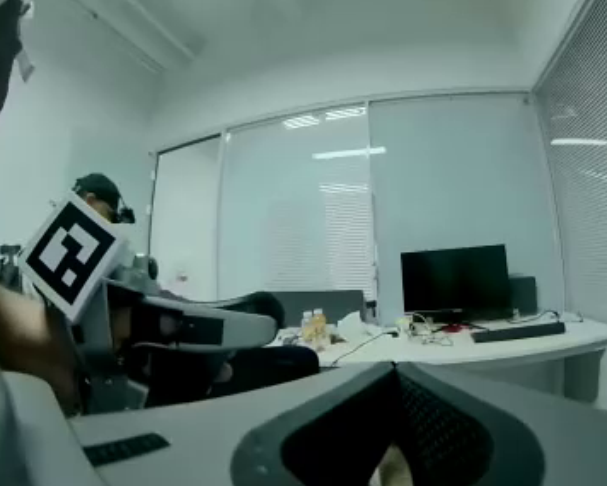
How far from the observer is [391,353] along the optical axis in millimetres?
1037

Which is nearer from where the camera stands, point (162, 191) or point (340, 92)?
point (340, 92)

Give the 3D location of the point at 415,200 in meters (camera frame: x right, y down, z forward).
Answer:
(0.721, -0.287, 1.568)

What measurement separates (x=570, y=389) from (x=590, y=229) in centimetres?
103.0

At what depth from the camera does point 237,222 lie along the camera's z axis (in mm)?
2123

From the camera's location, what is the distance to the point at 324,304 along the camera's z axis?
1.70 m

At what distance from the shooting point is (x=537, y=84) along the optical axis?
1.13 metres

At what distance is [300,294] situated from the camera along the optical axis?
178.3 centimetres

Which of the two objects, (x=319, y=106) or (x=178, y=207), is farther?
(x=178, y=207)

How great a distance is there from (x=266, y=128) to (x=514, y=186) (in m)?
1.97

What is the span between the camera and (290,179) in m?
1.97

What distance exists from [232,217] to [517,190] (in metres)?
2.14

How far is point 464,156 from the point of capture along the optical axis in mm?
1450

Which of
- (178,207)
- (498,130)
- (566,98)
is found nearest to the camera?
(566,98)

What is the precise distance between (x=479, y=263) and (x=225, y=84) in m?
2.75

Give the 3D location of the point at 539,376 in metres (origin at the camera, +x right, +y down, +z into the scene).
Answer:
(1.421, 0.901, 1.074)

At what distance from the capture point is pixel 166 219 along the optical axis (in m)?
2.52

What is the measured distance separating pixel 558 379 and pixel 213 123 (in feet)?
11.30

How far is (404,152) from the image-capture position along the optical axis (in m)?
1.63

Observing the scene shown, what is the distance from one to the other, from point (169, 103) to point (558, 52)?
361.2 cm

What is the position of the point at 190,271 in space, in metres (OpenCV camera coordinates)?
(-0.982, 0.245, 2.289)

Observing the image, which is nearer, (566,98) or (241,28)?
(566,98)

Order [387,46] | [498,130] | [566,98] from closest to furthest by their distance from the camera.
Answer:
[566,98], [498,130], [387,46]
